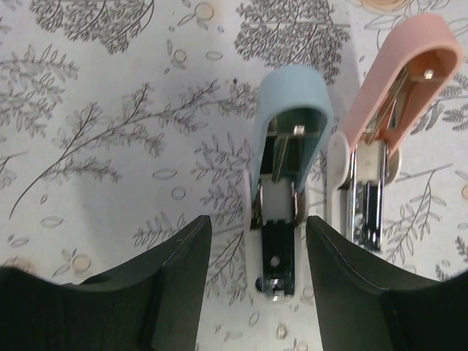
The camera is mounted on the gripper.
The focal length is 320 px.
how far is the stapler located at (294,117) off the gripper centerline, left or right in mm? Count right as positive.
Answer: 12
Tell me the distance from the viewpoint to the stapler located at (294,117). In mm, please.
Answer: 104
